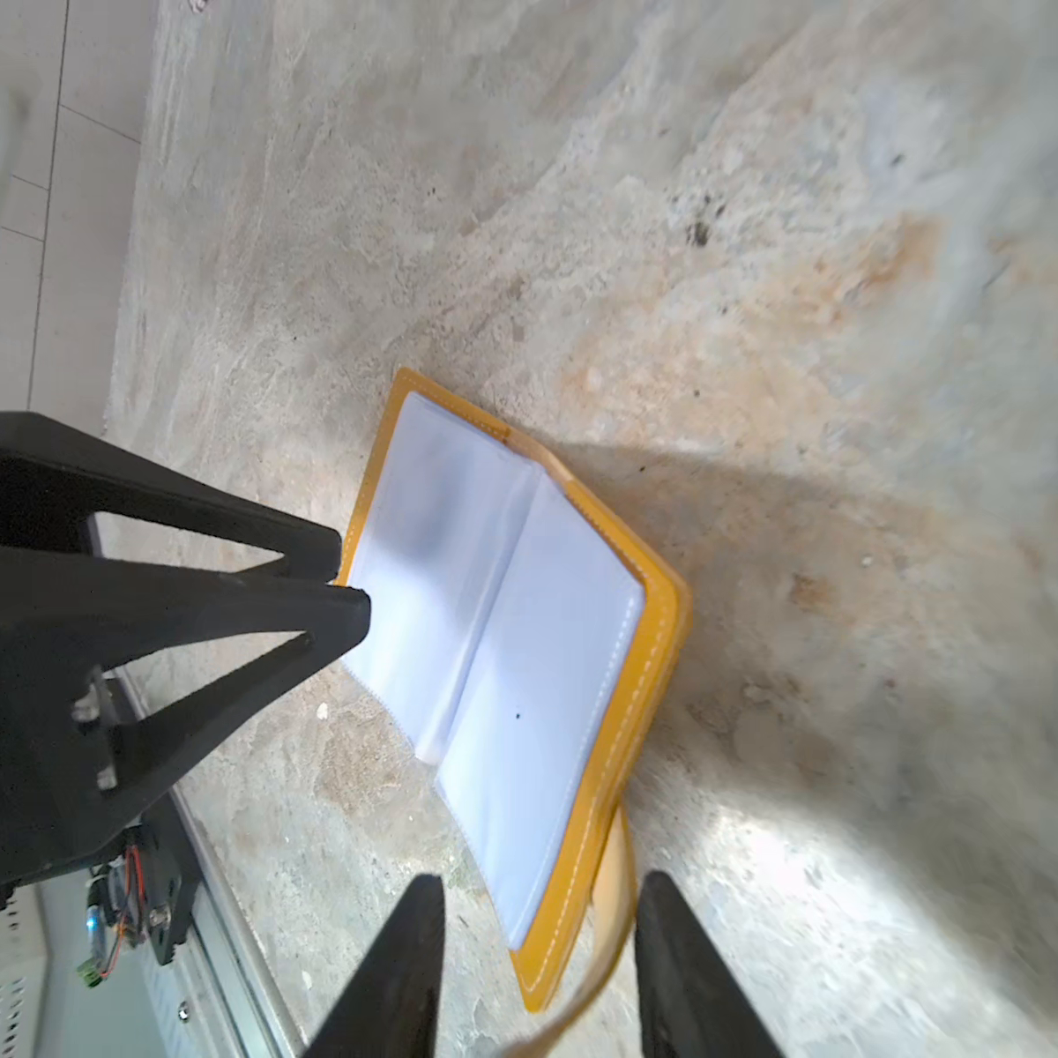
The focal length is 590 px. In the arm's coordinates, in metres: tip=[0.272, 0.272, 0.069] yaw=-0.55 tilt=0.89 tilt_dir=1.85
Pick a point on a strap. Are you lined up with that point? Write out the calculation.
Strap: pixel (614, 889)
Spot straight below the gripper: (707, 809)
Error right in the image: about -0.021 m
Error up in the image: about -0.021 m
Image right, in the arm's axes = (cos(yaw), sin(yaw)) = (cos(-0.55), sin(-0.55)) = (0.853, -0.523)
Image up, in the arm's axes = (-sin(yaw), cos(yaw)) = (0.523, 0.853)
Move = error right * image right + error up * image up = -0.021 * (0.853, -0.523) + (-0.021) * (0.523, 0.853) = (-0.029, -0.007) m
Goal = tip + move = (0.272, 0.272) + (-0.029, -0.007) = (0.243, 0.265) m
Distance to move = sqrt((-0.029)^2 + (-0.007)^2) = 0.030 m
Lined up (within 0.02 m)? 0.030 >= 0.02, so no
